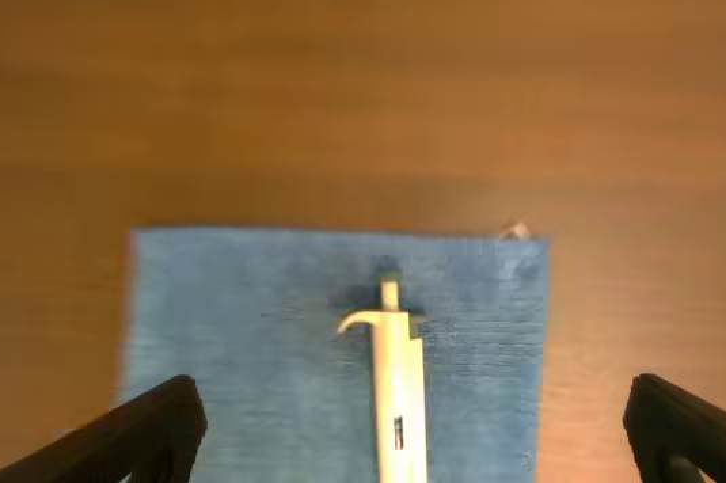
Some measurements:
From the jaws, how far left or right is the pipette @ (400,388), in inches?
0.4 left
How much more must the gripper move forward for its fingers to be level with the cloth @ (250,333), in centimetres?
16.2
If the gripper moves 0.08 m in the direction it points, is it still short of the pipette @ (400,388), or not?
yes
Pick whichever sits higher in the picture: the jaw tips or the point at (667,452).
the jaw tips
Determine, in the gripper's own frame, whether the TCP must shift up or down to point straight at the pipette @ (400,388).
down
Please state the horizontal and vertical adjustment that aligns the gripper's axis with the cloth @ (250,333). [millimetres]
115 left, then 115 down
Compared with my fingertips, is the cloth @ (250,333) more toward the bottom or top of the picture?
top
